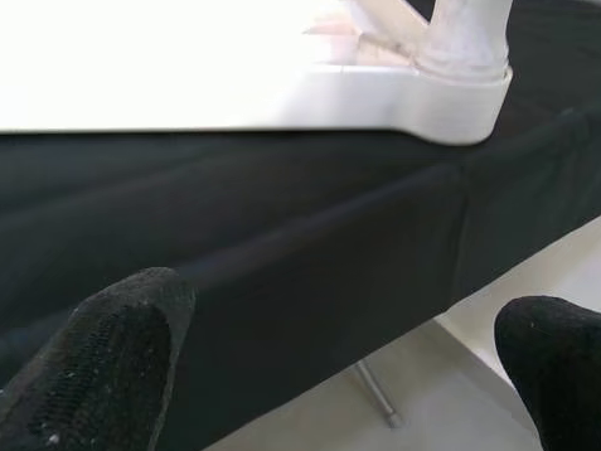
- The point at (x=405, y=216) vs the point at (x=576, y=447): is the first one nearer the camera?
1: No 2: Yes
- 1: No
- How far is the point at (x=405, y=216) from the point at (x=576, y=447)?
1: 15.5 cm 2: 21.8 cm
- 2: 21.8 cm
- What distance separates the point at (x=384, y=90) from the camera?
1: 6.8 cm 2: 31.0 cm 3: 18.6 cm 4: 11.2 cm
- 2: 31.0 cm
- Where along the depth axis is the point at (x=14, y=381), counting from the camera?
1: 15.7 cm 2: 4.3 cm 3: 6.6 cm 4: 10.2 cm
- 3: 6.6 cm
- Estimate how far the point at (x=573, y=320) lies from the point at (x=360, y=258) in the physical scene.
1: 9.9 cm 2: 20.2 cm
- 2: 20.2 cm
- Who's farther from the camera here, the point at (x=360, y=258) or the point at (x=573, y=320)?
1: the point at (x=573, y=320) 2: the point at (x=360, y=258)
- 2: the point at (x=360, y=258)
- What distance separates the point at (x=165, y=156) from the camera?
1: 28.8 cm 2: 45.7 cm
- 1: 28.8 cm
